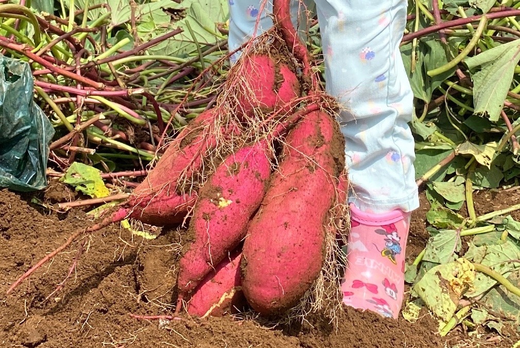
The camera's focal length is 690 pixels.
<question>Estimate the physical length of the sweet potato near [294, 217] from the picture. (in inches)</question>
<answer>10.8</answer>
<question>In this image, is the pink rain boot near [376, 261] narrower than 2 in?</question>
<answer>No</answer>
<question>How far back from the lens is the sweet potato near [294, 217], in inches?</question>
<answer>35.4</answer>
<question>What's the distance from my viewpoint to the pink rain boot near [376, 261], in inches?</question>
<answer>40.9</answer>
